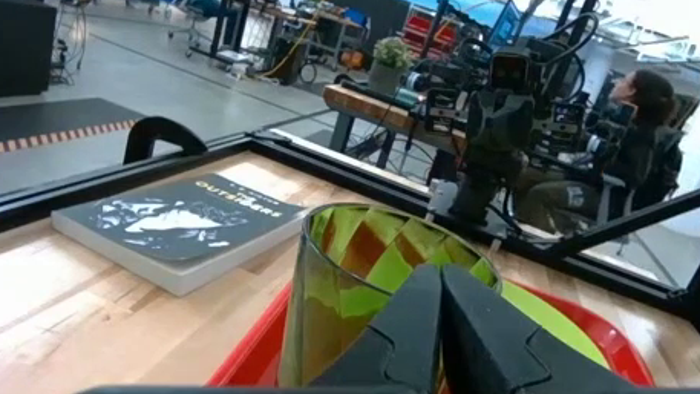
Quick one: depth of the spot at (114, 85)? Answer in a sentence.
Seen from the camera, the spot at (114, 85) lies at a depth of 420.8 cm.
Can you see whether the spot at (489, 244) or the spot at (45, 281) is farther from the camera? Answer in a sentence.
Between the spot at (489, 244) and the spot at (45, 281), the one lying at greater depth is the spot at (489, 244).
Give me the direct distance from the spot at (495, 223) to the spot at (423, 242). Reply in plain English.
Straight-line distance, the spot at (495, 223) to the spot at (423, 242): 59.2 cm.
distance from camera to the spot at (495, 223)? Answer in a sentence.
The range from the camera to the spot at (495, 223) is 76.1 cm.
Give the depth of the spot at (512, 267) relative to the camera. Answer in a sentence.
The spot at (512, 267) has a depth from the camera of 69.7 cm.
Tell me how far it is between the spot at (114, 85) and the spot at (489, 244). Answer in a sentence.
The real-world distance between the spot at (114, 85) and the spot at (489, 244) is approximately 417.7 cm.
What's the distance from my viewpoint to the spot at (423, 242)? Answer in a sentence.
From where the picture was taken, the spot at (423, 242) is about 20.4 cm away.
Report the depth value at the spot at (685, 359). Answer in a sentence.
The depth at the spot at (685, 359) is 57.7 cm.
